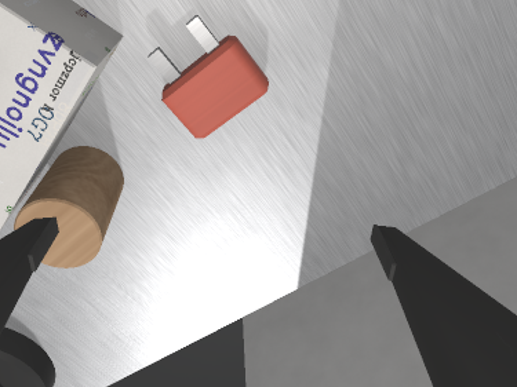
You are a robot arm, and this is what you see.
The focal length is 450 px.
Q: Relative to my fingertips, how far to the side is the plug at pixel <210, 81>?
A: Left by 0.5 centimeters
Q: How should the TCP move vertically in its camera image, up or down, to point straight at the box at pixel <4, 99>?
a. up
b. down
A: a.
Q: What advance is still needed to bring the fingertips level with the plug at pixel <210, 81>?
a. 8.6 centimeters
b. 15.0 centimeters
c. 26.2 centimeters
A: a.
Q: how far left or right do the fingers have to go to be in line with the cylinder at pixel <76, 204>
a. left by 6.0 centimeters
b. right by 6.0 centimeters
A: a.
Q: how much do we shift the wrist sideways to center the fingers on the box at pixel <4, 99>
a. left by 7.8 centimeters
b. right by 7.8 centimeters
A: a.
